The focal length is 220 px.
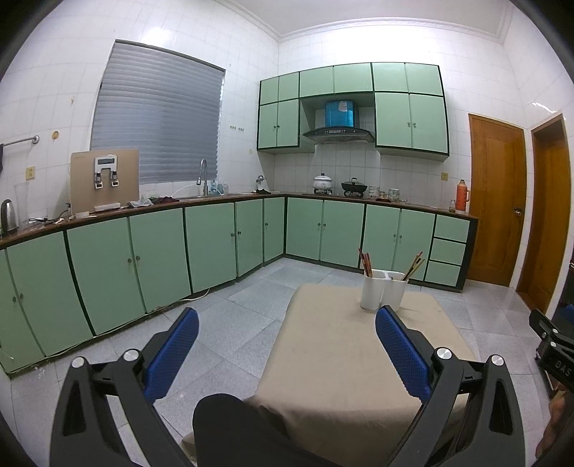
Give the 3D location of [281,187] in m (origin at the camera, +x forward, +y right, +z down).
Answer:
(3.251, -0.084, -0.865)

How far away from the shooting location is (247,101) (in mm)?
2470

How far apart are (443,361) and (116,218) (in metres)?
1.488

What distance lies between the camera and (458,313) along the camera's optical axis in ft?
4.700

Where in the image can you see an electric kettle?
(8, 215)

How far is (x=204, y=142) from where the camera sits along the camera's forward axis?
6.900 ft

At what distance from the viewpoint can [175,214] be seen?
1.421 metres

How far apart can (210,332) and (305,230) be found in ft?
5.394

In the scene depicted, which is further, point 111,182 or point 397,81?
point 397,81

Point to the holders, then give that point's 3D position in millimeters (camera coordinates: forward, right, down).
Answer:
[383, 289], at (682, 323, 151)

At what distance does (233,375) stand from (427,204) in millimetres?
2608

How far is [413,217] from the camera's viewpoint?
190.4cm

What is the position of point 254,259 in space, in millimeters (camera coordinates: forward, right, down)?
(2269, -337, 153)

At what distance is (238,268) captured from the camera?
6.753 feet

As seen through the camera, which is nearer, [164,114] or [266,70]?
[164,114]

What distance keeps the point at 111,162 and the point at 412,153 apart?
9.056 feet

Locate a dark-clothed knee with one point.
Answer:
[230, 424]

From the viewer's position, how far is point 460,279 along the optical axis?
1.731 metres

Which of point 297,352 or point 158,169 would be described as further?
point 158,169

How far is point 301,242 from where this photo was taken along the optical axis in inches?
104.26
